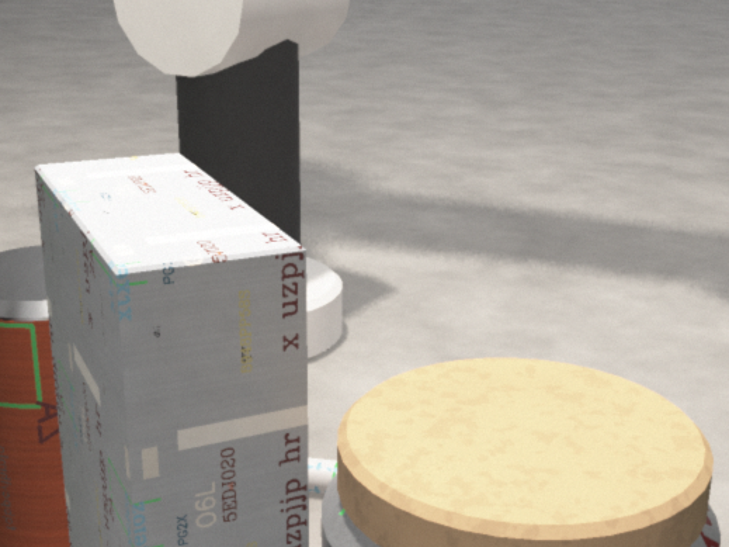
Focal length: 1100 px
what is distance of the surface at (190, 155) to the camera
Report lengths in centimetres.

58 cm

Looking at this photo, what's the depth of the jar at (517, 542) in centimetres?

20 cm

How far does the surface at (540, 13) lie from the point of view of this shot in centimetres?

237 cm

